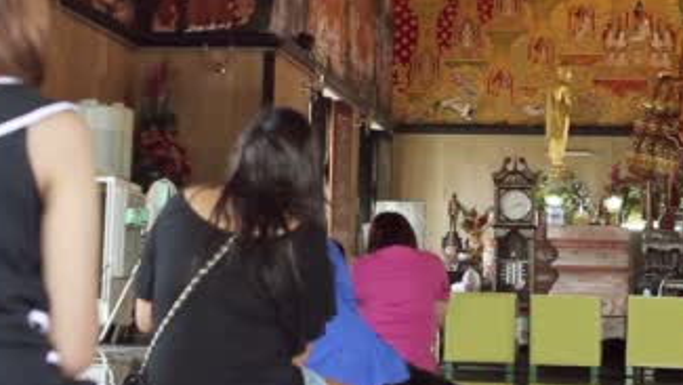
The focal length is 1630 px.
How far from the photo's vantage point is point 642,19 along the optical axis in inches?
897

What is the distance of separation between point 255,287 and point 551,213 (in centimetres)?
1113

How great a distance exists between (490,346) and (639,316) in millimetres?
1167

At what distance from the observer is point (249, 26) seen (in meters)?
15.8

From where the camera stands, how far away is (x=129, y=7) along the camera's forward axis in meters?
15.7

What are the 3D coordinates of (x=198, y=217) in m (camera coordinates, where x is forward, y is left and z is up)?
(3.99, 0.35, -0.06)

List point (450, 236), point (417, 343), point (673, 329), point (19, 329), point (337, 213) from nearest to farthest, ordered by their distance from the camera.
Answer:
point (19, 329) → point (417, 343) → point (673, 329) → point (450, 236) → point (337, 213)

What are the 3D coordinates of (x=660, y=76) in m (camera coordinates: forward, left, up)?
(19.49, -3.82, 1.38)

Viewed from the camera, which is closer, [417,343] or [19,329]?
[19,329]

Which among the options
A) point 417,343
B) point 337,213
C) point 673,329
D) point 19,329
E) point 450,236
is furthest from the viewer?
point 337,213

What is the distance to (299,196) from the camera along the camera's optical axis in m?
3.93

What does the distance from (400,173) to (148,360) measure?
19266 millimetres

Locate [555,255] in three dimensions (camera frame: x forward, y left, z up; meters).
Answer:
(14.56, -1.91, -0.56)

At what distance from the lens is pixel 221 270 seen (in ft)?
13.1

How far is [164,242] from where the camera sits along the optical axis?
13.3ft

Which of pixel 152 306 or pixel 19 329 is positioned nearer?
pixel 19 329

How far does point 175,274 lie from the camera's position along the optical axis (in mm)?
4026

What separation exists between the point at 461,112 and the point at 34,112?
21.4 meters

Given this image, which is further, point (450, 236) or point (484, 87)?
point (484, 87)

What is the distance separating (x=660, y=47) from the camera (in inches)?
896

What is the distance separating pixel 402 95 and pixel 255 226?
19.4 metres

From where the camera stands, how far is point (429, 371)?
783 cm

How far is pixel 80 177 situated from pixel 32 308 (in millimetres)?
170
